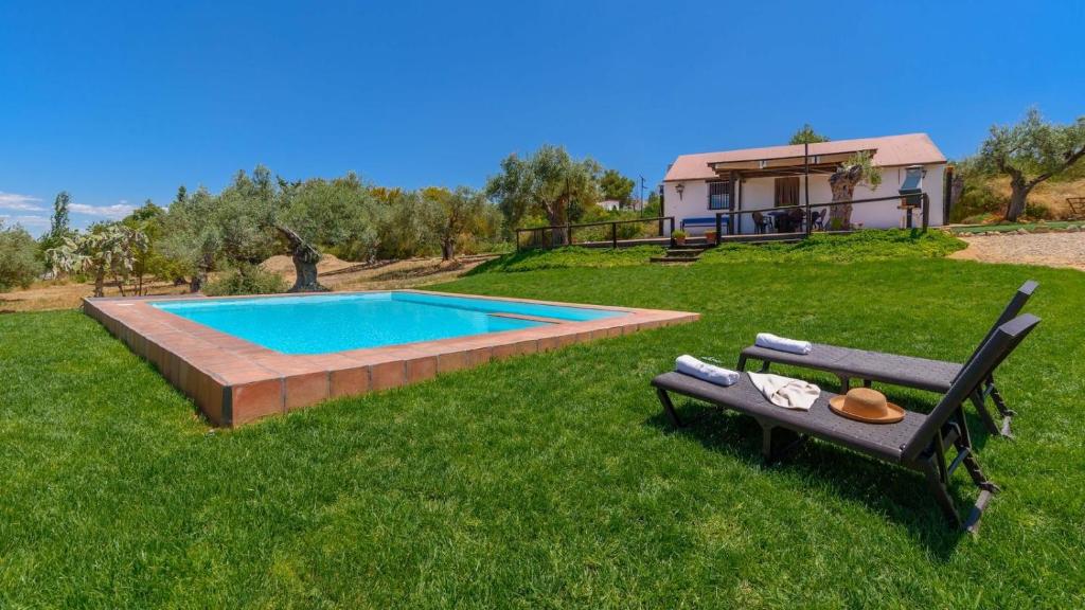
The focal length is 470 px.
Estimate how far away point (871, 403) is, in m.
2.428
